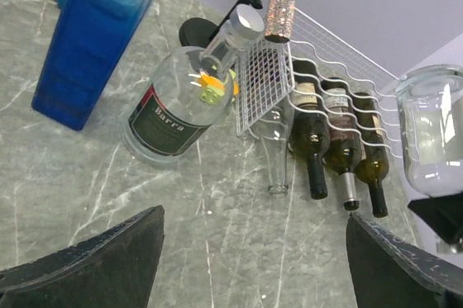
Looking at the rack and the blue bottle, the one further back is the rack.
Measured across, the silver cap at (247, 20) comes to 3.2 centimeters.
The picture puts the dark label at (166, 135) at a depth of 42.6 centimeters.
